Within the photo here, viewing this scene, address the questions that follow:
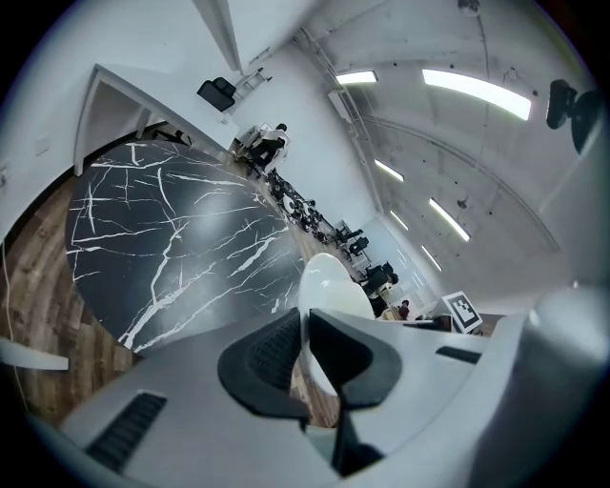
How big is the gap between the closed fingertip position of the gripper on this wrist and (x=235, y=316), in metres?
0.242

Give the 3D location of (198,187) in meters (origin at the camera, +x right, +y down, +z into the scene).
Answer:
(-0.339, -0.173, 0.391)

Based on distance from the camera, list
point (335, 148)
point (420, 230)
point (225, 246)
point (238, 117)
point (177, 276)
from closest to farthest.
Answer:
1. point (177, 276)
2. point (225, 246)
3. point (238, 117)
4. point (335, 148)
5. point (420, 230)

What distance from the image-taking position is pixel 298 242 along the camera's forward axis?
274.9cm

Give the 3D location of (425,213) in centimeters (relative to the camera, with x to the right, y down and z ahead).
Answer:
(465.4, -101.5, 446.2)

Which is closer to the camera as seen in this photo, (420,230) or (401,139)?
(401,139)

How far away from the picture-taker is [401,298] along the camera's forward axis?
4.772 m

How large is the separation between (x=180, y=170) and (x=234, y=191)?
9.28 inches

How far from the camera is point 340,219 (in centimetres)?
622.1

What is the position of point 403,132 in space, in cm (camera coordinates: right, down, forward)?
(242.3, -260.6, 256.3)

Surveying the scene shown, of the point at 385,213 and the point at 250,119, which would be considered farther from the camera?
the point at 385,213

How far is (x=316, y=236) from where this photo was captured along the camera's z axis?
397.4cm

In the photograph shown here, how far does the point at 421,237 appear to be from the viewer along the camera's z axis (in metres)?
5.205

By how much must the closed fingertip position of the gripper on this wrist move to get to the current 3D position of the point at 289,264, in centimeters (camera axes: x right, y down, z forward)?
(-6.5, 4.4, 46.4)

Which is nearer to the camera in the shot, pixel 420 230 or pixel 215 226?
pixel 215 226

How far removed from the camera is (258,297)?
35.0cm

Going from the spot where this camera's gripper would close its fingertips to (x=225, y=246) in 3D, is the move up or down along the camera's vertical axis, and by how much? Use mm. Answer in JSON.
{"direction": "up", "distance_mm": 38}

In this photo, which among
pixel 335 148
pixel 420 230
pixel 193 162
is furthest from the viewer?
pixel 420 230

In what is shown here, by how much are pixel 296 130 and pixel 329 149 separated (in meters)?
1.251

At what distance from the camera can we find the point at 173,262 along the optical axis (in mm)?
221

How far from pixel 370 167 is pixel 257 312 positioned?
592.7 centimetres

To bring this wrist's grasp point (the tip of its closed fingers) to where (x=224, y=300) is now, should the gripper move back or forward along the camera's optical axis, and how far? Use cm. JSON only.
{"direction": "forward", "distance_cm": 15.8}

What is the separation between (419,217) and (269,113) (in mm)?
6487

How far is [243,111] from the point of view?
2.820m

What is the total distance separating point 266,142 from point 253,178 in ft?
2.627

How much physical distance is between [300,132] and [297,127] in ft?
0.619

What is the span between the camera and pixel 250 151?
248.8 cm
